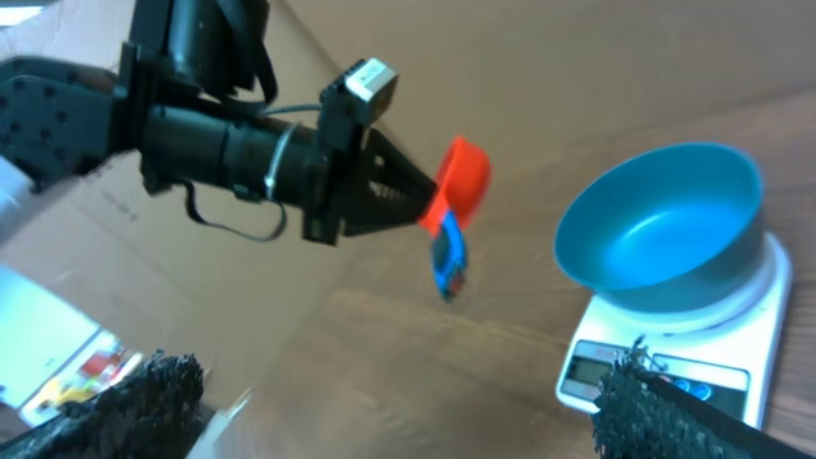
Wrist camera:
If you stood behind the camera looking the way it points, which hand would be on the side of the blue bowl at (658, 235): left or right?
right
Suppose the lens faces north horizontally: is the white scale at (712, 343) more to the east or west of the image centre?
east
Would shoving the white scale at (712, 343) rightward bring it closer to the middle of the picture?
no
